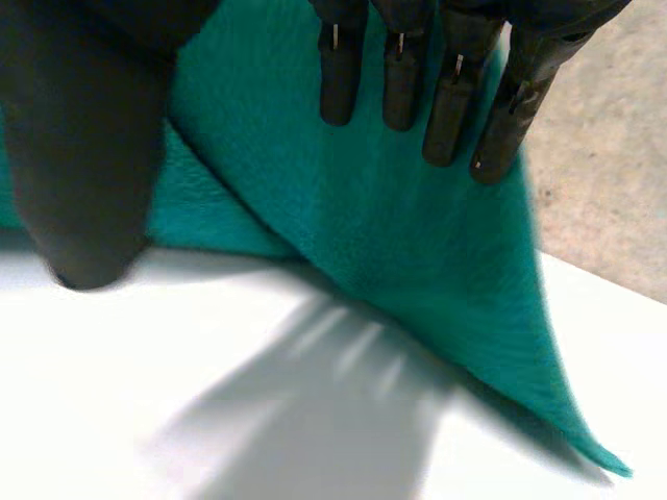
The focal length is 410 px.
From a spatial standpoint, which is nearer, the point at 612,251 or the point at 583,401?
the point at 583,401

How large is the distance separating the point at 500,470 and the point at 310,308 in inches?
4.91

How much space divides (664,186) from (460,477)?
503mm

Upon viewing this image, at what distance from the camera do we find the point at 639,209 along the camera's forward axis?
1.664 ft

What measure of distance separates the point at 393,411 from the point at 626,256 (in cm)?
49.0

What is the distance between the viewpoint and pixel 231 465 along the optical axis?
14.9 centimetres

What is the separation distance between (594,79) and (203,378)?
1.843 ft

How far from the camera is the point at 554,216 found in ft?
1.81

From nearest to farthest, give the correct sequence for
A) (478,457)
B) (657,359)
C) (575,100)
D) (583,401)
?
(478,457) < (583,401) < (657,359) < (575,100)

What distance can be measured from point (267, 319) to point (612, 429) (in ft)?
0.67

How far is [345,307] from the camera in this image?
25.6cm

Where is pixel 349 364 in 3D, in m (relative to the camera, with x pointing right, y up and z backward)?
(0.010, -0.061, -0.212)

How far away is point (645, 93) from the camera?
1.572 ft

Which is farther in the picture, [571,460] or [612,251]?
[612,251]

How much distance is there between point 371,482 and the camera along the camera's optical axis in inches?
6.19

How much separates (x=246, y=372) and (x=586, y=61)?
54.9 cm

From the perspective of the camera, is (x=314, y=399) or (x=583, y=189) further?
(x=583, y=189)

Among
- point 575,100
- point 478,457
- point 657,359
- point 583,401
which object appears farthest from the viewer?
point 575,100

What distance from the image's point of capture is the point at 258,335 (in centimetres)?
21.0

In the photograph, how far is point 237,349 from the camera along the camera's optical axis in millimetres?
199

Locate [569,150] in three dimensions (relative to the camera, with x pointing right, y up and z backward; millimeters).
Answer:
(311, 125, -528)

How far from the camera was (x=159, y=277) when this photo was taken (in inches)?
8.98

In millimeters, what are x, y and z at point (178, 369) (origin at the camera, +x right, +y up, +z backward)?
(-66, -54, -179)
